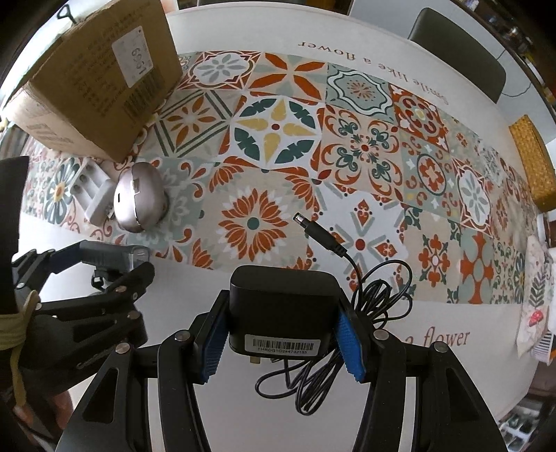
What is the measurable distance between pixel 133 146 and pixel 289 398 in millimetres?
289

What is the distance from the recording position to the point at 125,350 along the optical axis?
2.28 inches

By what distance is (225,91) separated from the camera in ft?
0.63

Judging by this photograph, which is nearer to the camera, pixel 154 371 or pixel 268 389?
pixel 154 371

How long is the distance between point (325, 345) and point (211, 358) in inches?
2.24

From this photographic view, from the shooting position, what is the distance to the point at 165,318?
150mm

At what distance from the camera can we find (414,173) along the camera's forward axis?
0.19m

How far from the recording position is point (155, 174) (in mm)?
147

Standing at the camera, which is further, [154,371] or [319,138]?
[319,138]

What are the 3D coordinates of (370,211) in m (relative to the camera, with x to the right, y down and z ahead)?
(0.080, -0.025, 0.179)

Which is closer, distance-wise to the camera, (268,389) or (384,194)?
(268,389)

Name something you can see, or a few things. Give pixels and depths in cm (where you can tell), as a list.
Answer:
- patterned cloth [535,306]
- charger [96,193]
- black power adapter [281,306]: 9.3 cm
- woven yellow mat [533,163]
- dark chair [459,52]
- box [101,80]

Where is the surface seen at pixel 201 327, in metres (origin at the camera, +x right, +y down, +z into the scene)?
(-0.034, 0.037, 0.080)

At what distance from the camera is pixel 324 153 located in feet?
0.61

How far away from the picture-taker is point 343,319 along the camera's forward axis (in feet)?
0.29

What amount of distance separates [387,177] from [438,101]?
236mm

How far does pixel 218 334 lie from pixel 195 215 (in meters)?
0.11

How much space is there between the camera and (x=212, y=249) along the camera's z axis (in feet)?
0.54
